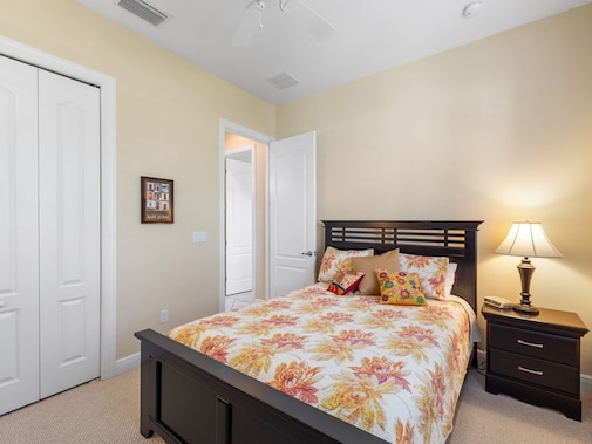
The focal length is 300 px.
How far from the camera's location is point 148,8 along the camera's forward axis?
248cm

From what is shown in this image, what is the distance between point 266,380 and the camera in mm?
1296

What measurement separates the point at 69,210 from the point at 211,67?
201 centimetres

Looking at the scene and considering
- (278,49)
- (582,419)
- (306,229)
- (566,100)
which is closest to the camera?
(582,419)

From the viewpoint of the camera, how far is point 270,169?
407 cm

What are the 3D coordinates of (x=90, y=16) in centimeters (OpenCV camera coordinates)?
(-162, -163, 252)

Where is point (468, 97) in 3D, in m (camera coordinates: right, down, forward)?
(1.63, -1.16, 2.77)

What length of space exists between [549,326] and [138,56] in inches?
155

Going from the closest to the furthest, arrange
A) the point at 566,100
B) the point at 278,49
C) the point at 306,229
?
the point at 566,100
the point at 278,49
the point at 306,229

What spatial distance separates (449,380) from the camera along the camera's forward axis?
151 cm

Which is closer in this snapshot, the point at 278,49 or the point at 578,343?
the point at 578,343

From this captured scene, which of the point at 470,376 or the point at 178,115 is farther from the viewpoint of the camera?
the point at 178,115

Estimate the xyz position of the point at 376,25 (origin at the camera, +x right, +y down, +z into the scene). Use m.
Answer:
(0.70, -1.67, 2.57)

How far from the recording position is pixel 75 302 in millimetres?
2412

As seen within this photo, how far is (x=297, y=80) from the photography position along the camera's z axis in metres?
3.55

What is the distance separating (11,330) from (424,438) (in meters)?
2.64

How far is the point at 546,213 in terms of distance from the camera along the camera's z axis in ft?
7.75

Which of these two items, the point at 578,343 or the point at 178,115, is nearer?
the point at 578,343

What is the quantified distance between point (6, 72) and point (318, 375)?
9.07 feet

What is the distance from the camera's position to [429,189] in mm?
2956

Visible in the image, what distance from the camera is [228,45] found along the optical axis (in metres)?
2.92

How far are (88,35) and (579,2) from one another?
385 centimetres

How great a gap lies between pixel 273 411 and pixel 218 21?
287 centimetres
